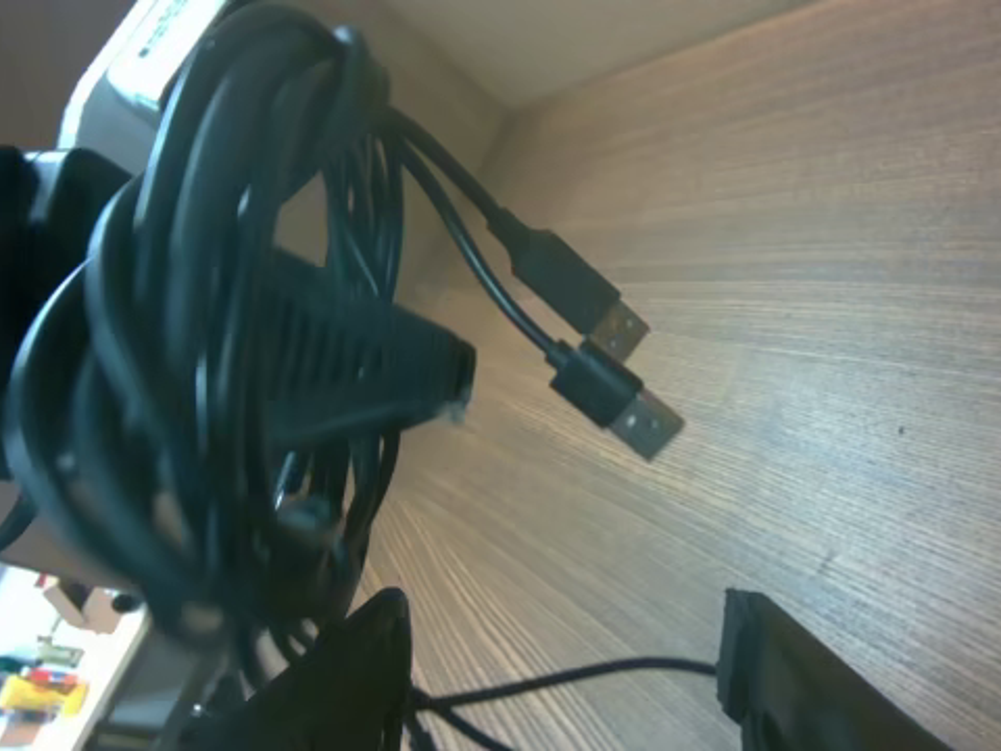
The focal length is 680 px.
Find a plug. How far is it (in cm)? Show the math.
Position in the image: (597, 384)
Opposite edges: (595, 420), (631, 374)
Span in the image = sqrt((631 - 595)^2 + (420 - 374)^2) = 58 px
Real span: about 1.3 cm
Depth = focal length * real span / span in the image = 680 * 1.3 / 58 = 15.2 cm
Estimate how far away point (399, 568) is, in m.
0.606
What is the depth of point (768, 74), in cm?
51.1
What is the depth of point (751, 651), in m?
0.082
